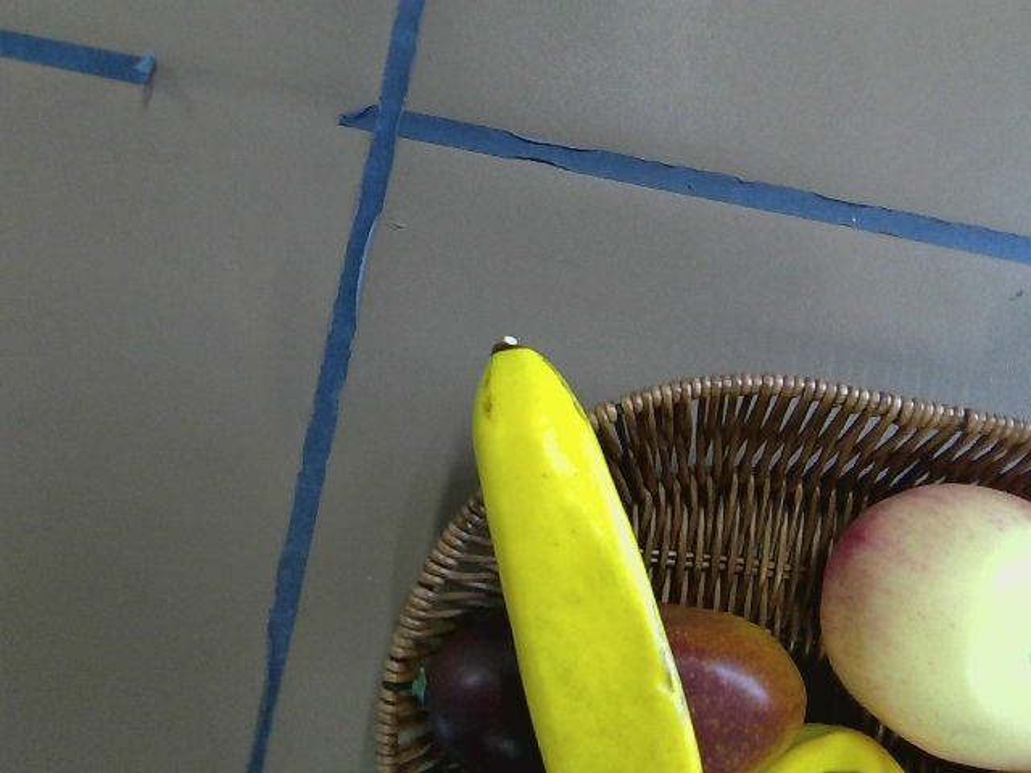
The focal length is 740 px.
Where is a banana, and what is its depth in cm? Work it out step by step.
Location: (606, 701)
Edge pixels: (502, 580), (636, 547)
Span in pixels = sqrt((636 - 502)^2 + (580 - 547)^2) = 138 px
True span ≈ 3.5 cm
Depth = focal length * true span / span in pixels = 740 * 3.5 / 138 = 18.8 cm
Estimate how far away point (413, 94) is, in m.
0.276
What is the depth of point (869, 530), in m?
0.234
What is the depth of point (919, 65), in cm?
27.7
